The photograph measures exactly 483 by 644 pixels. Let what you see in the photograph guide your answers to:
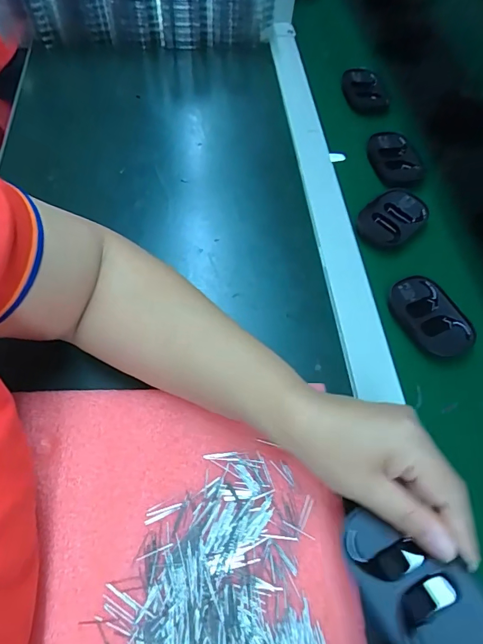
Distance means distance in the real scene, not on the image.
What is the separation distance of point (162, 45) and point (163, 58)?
0.051 ft

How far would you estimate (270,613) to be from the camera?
262 mm

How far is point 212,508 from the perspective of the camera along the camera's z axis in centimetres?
28.9

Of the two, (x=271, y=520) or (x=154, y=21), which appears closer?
(x=271, y=520)

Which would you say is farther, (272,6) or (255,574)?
(272,6)

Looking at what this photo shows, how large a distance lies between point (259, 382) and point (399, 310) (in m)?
0.189

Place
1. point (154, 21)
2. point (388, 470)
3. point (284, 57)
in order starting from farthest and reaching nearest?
point (284, 57) > point (154, 21) > point (388, 470)

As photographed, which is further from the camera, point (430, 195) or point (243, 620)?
point (430, 195)

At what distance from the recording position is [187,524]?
28.5cm

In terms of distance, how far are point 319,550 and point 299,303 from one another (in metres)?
0.208

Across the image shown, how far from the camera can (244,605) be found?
0.263 m

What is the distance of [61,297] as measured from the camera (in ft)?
0.986

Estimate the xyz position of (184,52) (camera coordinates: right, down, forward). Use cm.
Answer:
(-8.4, -39.7, 59.5)

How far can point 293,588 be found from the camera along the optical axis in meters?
0.270

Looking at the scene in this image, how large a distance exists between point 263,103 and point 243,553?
514mm

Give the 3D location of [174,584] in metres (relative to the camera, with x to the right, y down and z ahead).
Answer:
(-0.044, 0.173, 0.266)

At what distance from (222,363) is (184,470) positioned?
3.54 inches

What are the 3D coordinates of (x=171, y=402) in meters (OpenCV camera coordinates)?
(-0.057, 0.066, 0.329)

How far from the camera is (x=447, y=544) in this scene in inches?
9.06

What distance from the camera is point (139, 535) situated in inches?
11.04

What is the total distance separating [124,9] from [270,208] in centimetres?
37.8

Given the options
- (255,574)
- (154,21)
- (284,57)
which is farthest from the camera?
(284,57)

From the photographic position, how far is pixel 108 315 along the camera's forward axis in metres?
0.301
